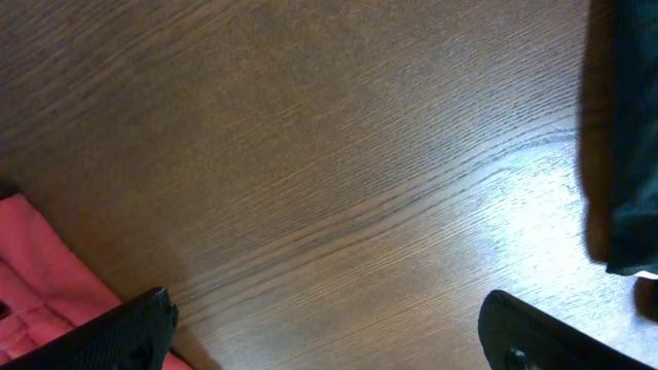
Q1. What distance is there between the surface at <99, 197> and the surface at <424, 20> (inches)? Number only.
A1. 9.5

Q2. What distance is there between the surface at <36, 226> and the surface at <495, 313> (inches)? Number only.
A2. 10.5

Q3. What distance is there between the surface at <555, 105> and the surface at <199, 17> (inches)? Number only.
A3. 9.0

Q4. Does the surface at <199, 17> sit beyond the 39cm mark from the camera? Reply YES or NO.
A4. NO.

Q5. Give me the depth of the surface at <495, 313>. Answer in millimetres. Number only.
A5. 88

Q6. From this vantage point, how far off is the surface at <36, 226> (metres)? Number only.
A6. 0.217

